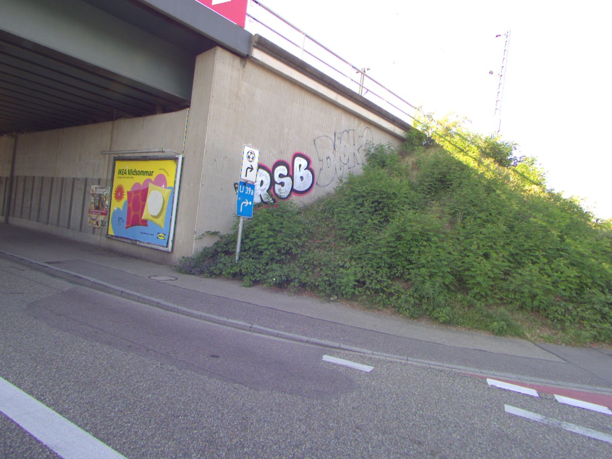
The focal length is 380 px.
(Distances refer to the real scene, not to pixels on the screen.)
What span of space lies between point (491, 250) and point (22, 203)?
20.3m

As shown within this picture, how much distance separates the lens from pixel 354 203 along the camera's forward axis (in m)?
11.2

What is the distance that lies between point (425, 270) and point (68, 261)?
890 centimetres

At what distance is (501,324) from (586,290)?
308 cm

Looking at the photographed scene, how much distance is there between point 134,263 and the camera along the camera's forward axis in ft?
34.9

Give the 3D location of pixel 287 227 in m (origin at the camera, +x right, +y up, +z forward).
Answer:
(-0.53, 0.05, 10.55)

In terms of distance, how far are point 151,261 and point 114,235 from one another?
223cm

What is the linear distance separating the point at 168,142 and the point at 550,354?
35.4 ft

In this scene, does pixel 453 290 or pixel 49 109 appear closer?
pixel 453 290

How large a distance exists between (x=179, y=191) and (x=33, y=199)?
1114 centimetres

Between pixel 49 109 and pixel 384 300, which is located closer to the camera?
pixel 384 300

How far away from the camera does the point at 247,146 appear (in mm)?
9994

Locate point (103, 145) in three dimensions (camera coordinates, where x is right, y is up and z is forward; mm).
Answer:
(-7433, 2962, 13762)

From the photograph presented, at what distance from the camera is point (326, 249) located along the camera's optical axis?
34.3 ft

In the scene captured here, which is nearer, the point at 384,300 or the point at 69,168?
the point at 384,300

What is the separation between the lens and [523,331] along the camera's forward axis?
7.54 meters

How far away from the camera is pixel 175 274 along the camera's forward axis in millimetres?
9639

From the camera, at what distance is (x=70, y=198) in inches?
589

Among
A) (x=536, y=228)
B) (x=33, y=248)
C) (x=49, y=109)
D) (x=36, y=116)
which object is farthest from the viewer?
(x=36, y=116)

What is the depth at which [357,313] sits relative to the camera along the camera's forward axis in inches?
303

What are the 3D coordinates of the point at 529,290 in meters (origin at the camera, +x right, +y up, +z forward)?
(4.66, -1.24, 7.96)

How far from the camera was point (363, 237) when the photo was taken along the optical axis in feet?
34.2

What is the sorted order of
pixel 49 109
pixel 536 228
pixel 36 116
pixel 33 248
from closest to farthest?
pixel 536 228, pixel 33 248, pixel 49 109, pixel 36 116
